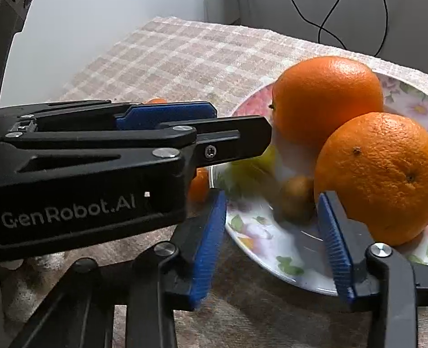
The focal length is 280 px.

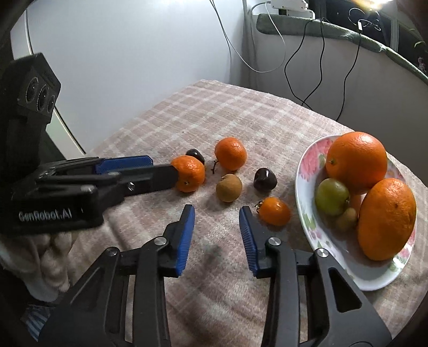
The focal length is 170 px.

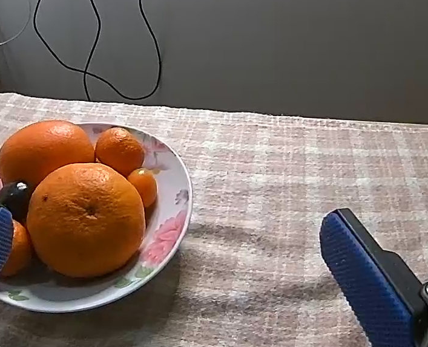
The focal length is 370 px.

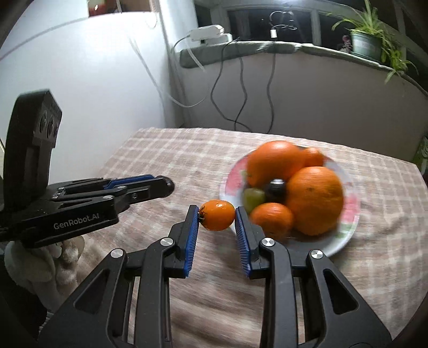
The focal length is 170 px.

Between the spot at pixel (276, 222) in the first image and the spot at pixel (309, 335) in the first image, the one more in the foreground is the spot at pixel (309, 335) in the first image.
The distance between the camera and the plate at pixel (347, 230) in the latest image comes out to 12 centimeters.
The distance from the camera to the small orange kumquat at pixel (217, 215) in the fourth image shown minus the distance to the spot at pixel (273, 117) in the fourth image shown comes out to -45 centimeters.
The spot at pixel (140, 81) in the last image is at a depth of 44 centimeters.
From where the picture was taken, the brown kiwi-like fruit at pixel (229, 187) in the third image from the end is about 15 centimeters away.
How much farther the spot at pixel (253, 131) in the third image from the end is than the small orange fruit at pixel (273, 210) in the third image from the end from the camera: 10 centimeters.
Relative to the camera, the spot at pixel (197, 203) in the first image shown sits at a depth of 20 centimeters.
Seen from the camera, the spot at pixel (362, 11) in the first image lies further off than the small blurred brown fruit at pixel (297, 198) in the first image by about 27 centimeters.
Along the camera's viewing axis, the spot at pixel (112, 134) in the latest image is 39 centimeters out.
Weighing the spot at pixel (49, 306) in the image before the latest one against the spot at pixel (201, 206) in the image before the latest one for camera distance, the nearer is the spot at pixel (49, 306) in the image before the latest one.
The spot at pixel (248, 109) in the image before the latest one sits 70 centimeters from the camera.
